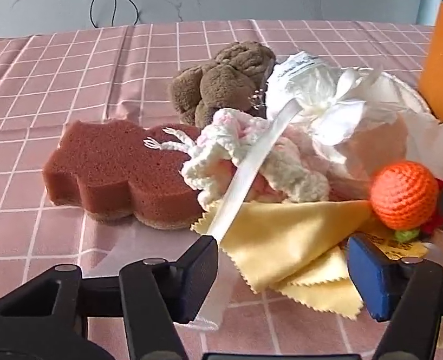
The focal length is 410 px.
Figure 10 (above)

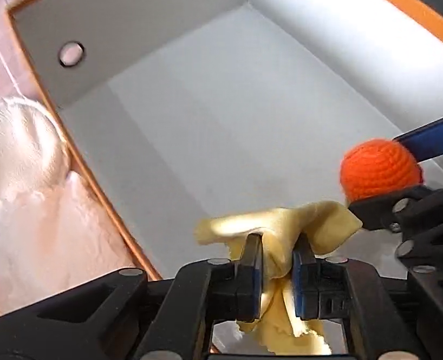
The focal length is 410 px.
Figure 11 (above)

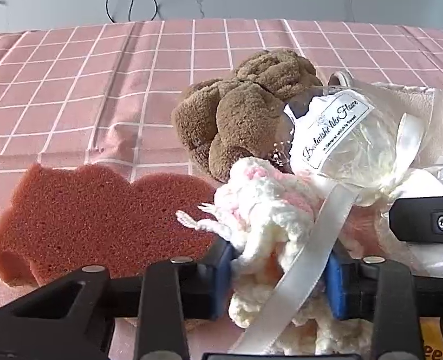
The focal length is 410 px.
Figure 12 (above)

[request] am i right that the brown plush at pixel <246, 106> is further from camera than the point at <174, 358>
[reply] yes
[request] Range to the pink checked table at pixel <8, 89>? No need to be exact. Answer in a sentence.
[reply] Looking through the camera, the pink checked table at pixel <8, 89> is about 14 inches away.
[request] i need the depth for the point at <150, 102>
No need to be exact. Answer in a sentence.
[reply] From where the picture was taken, the point at <150, 102> is about 13 inches away.
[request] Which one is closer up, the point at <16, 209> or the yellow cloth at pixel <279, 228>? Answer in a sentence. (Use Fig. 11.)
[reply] Between the point at <16, 209> and the yellow cloth at pixel <279, 228>, the one closer to the camera is the yellow cloth at pixel <279, 228>.
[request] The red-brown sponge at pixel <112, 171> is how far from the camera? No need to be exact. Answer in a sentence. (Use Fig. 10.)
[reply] The distance between the lens and the red-brown sponge at pixel <112, 171> is 10 inches.
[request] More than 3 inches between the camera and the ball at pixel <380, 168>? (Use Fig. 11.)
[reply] yes
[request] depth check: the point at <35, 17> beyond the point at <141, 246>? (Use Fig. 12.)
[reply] yes
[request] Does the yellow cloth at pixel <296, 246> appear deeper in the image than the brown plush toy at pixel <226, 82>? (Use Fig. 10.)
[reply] no
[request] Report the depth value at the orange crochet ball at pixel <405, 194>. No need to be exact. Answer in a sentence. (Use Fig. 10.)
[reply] The camera sees the orange crochet ball at pixel <405, 194> at a depth of 8 inches.
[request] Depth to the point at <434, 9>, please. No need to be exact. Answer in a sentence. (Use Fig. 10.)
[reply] The picture puts the point at <434, 9> at a depth of 53 inches.
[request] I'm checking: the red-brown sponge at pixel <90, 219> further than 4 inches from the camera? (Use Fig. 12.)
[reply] yes
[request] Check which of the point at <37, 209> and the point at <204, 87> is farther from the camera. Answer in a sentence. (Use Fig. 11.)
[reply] For the point at <37, 209> versus the point at <204, 87>, the deeper object is the point at <204, 87>.
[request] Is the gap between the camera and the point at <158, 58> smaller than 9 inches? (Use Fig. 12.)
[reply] no
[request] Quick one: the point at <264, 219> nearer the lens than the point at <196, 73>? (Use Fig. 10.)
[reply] yes
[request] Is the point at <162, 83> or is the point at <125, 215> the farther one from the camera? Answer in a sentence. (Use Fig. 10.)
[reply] Seen from the camera, of the point at <162, 83> and the point at <125, 215> the further one is the point at <162, 83>.
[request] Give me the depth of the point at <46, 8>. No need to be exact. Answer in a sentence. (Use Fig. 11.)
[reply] The picture puts the point at <46, 8> at a depth of 9 inches.
